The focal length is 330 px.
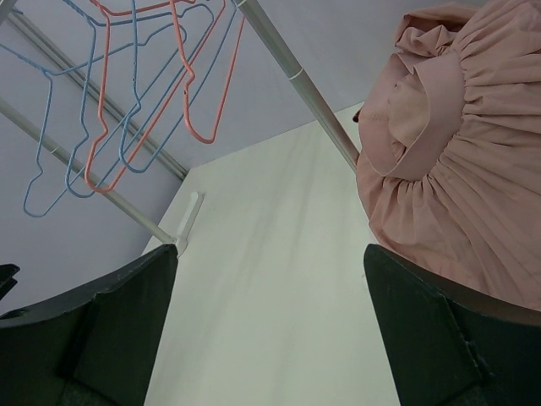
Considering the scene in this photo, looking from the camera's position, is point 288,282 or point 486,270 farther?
point 288,282

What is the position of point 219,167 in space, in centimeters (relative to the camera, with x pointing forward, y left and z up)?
(101.9, 16.8, 11.9)

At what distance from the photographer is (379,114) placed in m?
0.44

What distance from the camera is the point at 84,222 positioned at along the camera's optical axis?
88.5cm

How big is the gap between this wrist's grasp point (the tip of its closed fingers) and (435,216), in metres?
0.28

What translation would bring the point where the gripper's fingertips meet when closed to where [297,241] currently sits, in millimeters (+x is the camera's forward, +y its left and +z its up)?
(453, -44, -44)

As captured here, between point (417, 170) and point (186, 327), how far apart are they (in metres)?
0.50

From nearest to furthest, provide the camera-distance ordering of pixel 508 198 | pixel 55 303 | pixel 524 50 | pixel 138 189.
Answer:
pixel 55 303
pixel 524 50
pixel 508 198
pixel 138 189

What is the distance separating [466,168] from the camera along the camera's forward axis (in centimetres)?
34.8

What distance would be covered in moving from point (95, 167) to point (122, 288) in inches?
38.06

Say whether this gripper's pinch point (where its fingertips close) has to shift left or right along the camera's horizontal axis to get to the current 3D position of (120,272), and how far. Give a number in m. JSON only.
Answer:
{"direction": "left", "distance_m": 0.048}

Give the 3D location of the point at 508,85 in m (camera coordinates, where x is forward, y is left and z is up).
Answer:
(0.308, -0.221, 0.114)

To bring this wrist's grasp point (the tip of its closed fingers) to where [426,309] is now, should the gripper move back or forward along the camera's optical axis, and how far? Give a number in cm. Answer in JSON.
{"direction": "back", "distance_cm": 5.9}

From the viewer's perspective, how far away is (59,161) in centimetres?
85.7

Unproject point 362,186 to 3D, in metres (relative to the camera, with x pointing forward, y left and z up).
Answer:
(0.479, -0.128, 0.029)

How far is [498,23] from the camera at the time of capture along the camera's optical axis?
32.7 cm

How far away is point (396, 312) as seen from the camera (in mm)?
111

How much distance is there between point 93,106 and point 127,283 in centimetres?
103.2

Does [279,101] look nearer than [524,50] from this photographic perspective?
No

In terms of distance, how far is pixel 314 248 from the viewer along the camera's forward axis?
569mm

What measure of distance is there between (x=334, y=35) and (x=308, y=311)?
55.0 cm

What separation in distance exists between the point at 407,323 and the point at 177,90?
0.93 m

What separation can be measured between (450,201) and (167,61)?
0.75 meters

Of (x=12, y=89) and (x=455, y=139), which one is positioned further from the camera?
(x=12, y=89)

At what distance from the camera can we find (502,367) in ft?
0.20

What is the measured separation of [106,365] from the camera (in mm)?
86

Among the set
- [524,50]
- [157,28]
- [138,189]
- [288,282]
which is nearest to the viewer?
[524,50]
